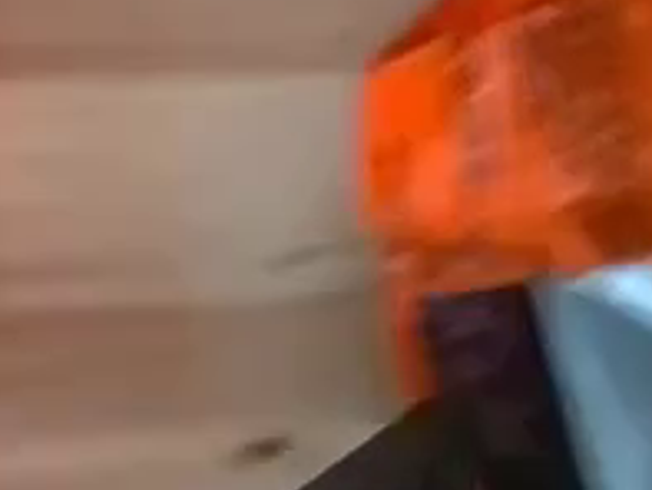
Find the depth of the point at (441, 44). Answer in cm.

12.0 cm.

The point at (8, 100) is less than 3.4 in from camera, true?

No.

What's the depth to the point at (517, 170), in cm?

11.5 cm.

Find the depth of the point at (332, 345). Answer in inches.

5.6 in.

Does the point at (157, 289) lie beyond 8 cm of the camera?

Yes.

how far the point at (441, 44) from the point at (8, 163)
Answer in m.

0.061 m.

